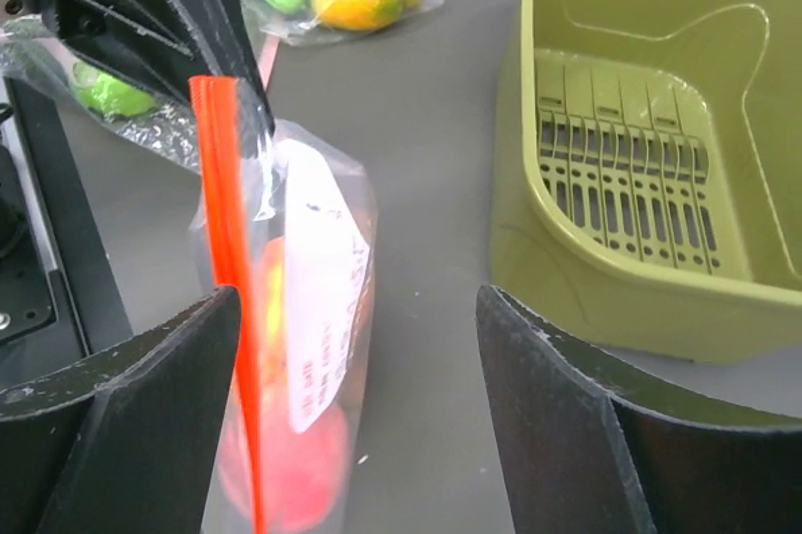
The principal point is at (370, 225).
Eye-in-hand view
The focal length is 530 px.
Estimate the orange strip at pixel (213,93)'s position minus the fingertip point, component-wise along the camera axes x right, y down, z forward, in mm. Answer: (-43, -59, 7)
